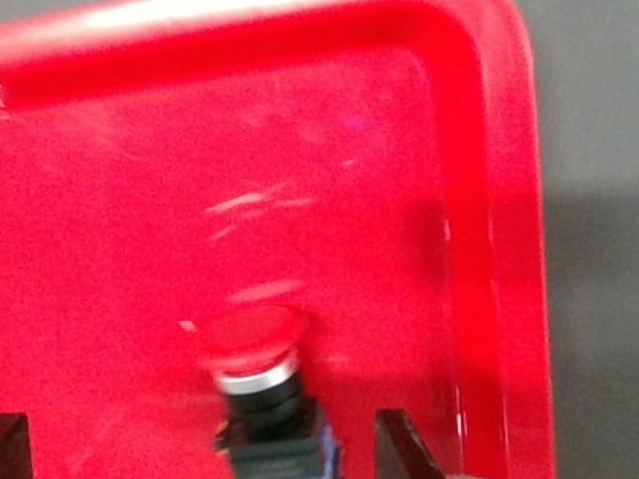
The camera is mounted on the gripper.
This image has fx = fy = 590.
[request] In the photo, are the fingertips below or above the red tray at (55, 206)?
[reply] below
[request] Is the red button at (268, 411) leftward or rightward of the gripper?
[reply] right
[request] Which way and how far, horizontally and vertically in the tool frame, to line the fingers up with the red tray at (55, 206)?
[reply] 2.4 in to the left, then 2.5 in up
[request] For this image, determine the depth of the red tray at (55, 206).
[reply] 9.0 in
